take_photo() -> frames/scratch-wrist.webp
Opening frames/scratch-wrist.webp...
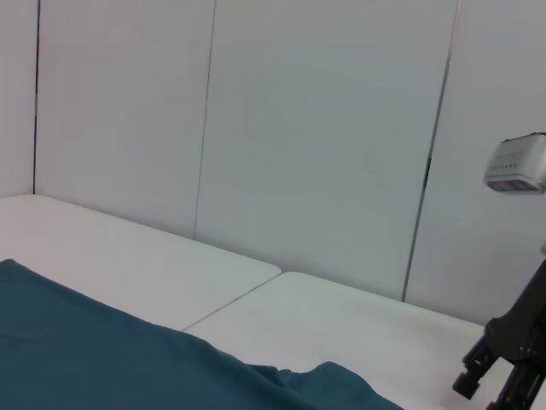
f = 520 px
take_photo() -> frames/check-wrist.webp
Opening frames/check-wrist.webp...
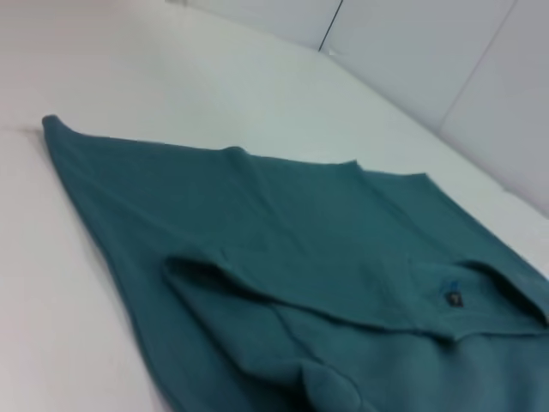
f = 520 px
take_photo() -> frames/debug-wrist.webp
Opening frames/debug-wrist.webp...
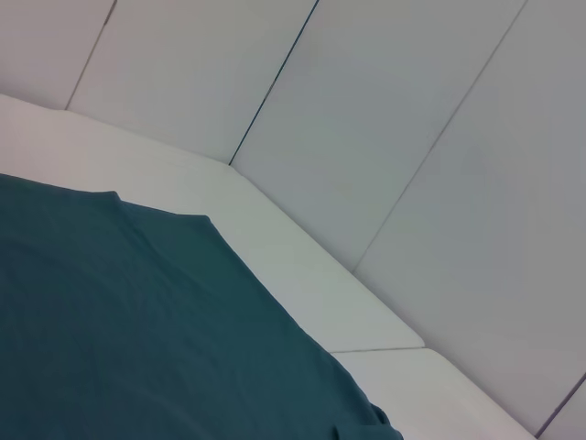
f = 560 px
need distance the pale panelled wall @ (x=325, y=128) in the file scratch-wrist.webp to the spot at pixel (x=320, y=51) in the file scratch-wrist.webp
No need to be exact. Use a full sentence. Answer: The estimated distance from the spot at pixel (x=320, y=51) in the file scratch-wrist.webp to the pale panelled wall @ (x=325, y=128) in the file scratch-wrist.webp is 12 cm.
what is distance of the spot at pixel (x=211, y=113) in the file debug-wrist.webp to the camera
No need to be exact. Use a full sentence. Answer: The distance from the camera to the spot at pixel (x=211, y=113) in the file debug-wrist.webp is 114 cm.
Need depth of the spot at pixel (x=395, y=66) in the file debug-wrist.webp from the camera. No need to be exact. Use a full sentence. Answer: Seen from the camera, the spot at pixel (x=395, y=66) in the file debug-wrist.webp lies at a depth of 104 cm.
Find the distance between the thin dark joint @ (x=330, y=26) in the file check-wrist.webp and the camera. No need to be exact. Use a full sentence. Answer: From the lens, the thin dark joint @ (x=330, y=26) in the file check-wrist.webp is about 128 cm away.
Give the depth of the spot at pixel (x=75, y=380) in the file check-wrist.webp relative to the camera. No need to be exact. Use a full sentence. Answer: In camera coordinates, the spot at pixel (x=75, y=380) in the file check-wrist.webp has a depth of 24 cm.
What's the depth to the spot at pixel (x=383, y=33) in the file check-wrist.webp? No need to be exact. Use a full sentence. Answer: The z-distance from the camera to the spot at pixel (x=383, y=33) in the file check-wrist.webp is 117 cm.
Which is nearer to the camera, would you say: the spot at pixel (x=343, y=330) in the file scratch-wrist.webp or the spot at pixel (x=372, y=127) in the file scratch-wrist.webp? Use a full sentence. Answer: Out of the spot at pixel (x=343, y=330) in the file scratch-wrist.webp and the spot at pixel (x=372, y=127) in the file scratch-wrist.webp, closest to the camera is the spot at pixel (x=343, y=330) in the file scratch-wrist.webp.
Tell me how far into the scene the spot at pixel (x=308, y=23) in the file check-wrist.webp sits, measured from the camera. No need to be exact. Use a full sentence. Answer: The camera sees the spot at pixel (x=308, y=23) in the file check-wrist.webp at a depth of 124 cm.
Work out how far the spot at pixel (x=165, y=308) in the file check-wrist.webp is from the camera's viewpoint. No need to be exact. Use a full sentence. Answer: The spot at pixel (x=165, y=308) in the file check-wrist.webp is at a depth of 30 cm.
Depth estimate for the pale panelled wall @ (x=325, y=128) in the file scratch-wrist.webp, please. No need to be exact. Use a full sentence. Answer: The pale panelled wall @ (x=325, y=128) in the file scratch-wrist.webp is at a depth of 83 cm.
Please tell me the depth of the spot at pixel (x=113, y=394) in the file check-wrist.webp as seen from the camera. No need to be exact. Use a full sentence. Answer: By my estimate, the spot at pixel (x=113, y=394) in the file check-wrist.webp is 24 cm from the camera.
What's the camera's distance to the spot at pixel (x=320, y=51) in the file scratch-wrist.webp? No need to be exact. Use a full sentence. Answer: The camera is separated from the spot at pixel (x=320, y=51) in the file scratch-wrist.webp by 81 cm.
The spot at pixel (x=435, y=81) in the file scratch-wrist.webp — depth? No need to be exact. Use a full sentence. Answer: The spot at pixel (x=435, y=81) in the file scratch-wrist.webp appears at a camera distance of 75 cm.
